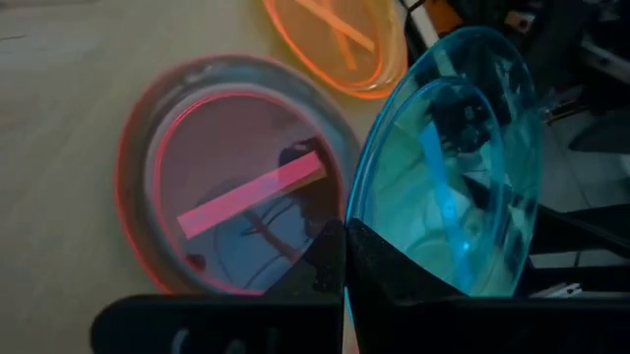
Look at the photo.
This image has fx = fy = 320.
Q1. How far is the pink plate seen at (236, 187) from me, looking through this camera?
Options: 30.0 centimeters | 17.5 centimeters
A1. 17.5 centimeters

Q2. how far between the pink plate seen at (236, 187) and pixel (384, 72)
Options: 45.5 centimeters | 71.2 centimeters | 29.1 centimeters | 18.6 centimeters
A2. 18.6 centimeters

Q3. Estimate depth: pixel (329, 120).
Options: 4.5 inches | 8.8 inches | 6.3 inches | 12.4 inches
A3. 8.8 inches

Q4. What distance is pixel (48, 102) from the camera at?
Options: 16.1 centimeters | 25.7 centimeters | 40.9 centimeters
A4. 25.7 centimeters

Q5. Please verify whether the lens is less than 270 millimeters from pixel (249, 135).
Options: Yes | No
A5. Yes

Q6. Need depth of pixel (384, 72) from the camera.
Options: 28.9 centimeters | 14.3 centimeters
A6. 28.9 centimeters

